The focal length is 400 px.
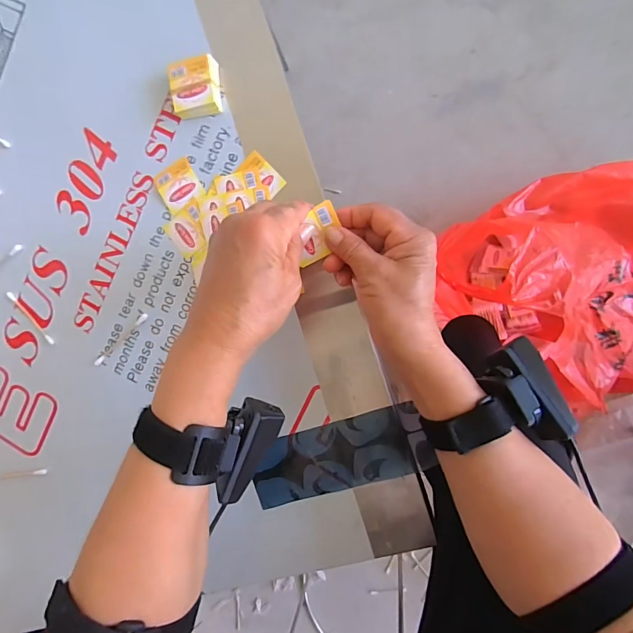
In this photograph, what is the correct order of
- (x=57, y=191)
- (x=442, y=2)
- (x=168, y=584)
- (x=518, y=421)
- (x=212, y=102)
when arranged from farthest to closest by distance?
1. (x=442, y=2)
2. (x=57, y=191)
3. (x=212, y=102)
4. (x=518, y=421)
5. (x=168, y=584)

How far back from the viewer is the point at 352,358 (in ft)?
1.16

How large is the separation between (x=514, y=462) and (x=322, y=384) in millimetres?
162

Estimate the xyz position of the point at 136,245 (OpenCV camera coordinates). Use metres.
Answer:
(-0.174, -0.069, 0.386)

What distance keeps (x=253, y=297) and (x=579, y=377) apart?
0.59 metres

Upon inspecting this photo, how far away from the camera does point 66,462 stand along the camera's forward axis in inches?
15.87

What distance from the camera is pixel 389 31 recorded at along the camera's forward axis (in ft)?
2.52

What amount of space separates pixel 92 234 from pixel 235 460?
0.894ft

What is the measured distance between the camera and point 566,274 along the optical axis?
20.09 inches

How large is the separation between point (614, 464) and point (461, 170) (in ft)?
1.82

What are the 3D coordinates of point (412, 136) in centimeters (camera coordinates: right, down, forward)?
(18.8, -35.2, 77.7)

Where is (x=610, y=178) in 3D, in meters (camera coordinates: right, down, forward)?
(0.441, -0.206, 0.597)

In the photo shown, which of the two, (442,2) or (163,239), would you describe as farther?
(442,2)

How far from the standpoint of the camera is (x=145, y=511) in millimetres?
227

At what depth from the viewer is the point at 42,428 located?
410 millimetres

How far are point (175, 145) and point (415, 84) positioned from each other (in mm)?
584

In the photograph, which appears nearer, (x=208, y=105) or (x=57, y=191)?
(x=208, y=105)

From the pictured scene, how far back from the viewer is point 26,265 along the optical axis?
40.5 cm

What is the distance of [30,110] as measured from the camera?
1.314 feet

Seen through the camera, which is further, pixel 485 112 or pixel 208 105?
pixel 485 112

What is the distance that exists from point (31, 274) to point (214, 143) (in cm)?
23.1

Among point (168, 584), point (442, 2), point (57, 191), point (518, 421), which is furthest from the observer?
point (442, 2)

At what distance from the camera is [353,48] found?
2.555 ft
